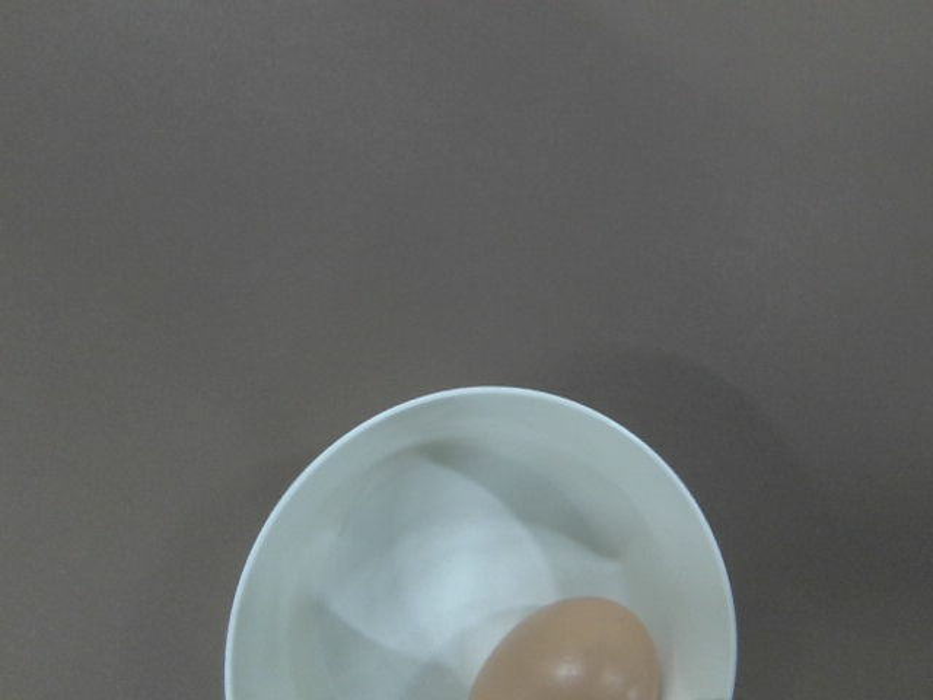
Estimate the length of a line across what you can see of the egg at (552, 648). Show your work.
True size ≈ 4.1 cm
Edge pixels: (494, 648), (653, 648)
Size in pixels = 653 - 494 = 159 px
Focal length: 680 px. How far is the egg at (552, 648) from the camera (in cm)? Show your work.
Depth = focal length · true size / size in pixels = 680 · 4.1 / 159 = 17.5 cm
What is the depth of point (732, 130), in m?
0.233
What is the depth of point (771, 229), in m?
0.229
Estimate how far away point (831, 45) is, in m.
0.243
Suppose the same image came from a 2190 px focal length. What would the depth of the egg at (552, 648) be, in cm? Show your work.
Depth = focal length · true size / size in pixels = 2190 · 4.1 / 159 = 56.5 cm
